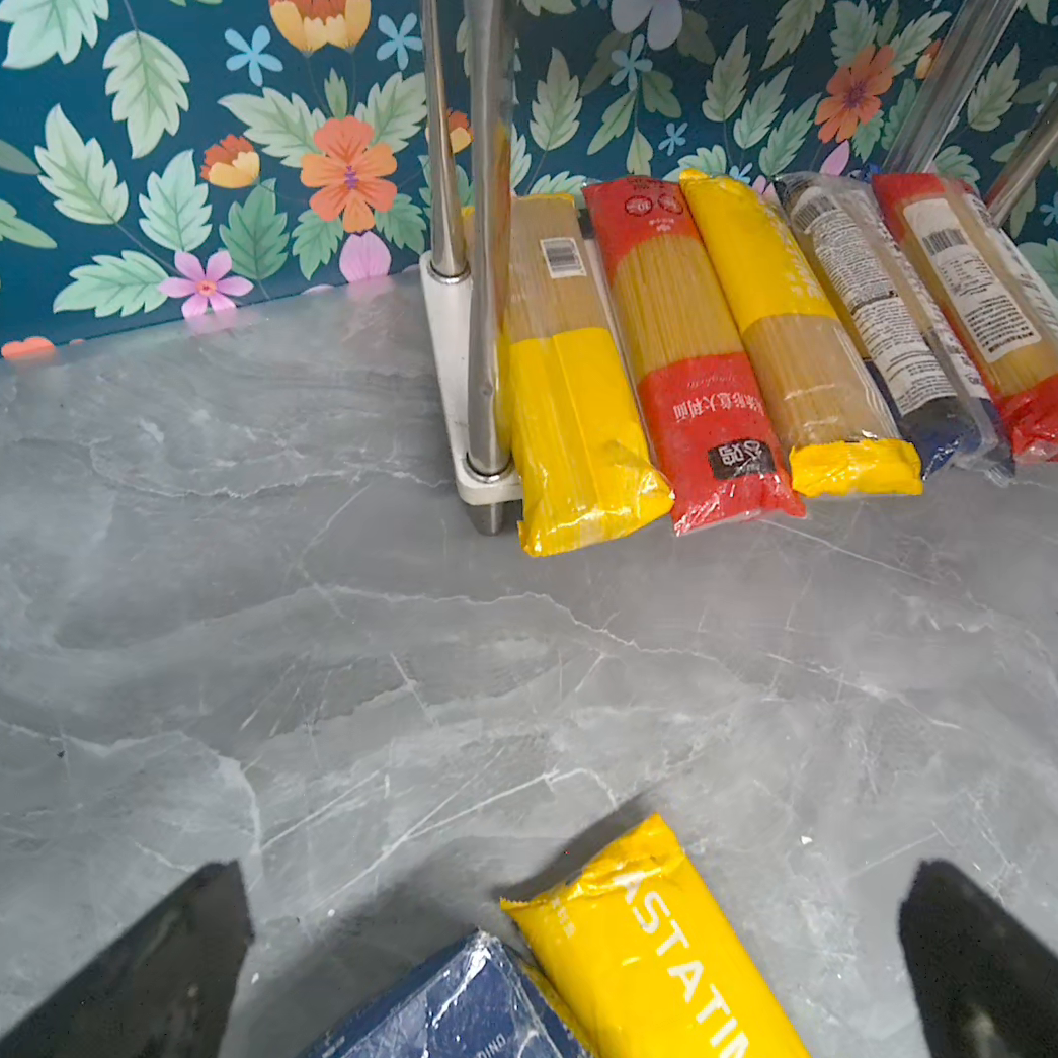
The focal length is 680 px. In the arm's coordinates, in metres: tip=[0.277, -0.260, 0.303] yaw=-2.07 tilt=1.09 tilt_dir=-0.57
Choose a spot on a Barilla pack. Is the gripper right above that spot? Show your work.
Barilla pack: pixel (462, 1046)
Where the gripper would land: (518, 979)
Gap right in the picture ≈ -0.020 m
Gap up in the picture ≈ -0.020 m
Picture right, in the arm's axes = (cos(yaw), sin(yaw)) = (cos(-2.07), sin(-2.07)) = (-0.479, -0.878)
Picture up, in the arm's axes = (-sin(yaw), cos(yaw)) = (0.878, -0.479)
Move = gap right × picture right + gap up × picture up = -0.020 × (-0.479, -0.878) + (-0.020) × (0.878, -0.479) = (-0.008, 0.027) m
New position = tip + move = (0.277, -0.260) + (-0.008, 0.027) = (0.269, -0.233) m
Length of the move = √((-0.008)² + 0.027²) = 0.028 m
Lined up (within 0.02 m)? 0.028 ≥ 0.02, so no
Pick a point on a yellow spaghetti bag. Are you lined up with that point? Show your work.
Yellow spaghetti bag: pixel (651, 970)
Where the gripper would land: (518, 979)
Gap right in the picture ≈ 0.063 m
Gap up in the picture ≈ 0.005 m
Picture right, in the arm's axes = (cos(yaw), sin(yaw)) = (cos(-2.07), sin(-2.07)) = (-0.479, -0.878)
Picture up, in the arm's axes = (-sin(yaw), cos(yaw)) = (0.878, -0.479)
Move = gap right × picture right + gap up × picture up = 0.063 × (-0.479, -0.878) + 0.005 × (0.878, -0.479) = (-0.026, -0.058) m
New position = tip + move = (0.277, -0.260) + (-0.026, -0.058) = (0.251, -0.318) m
Length of the move = √((-0.026)² + (-0.058)²) = 0.064 m
Lined up (within 0.02 m)? 0.064 ≥ 0.02, so no
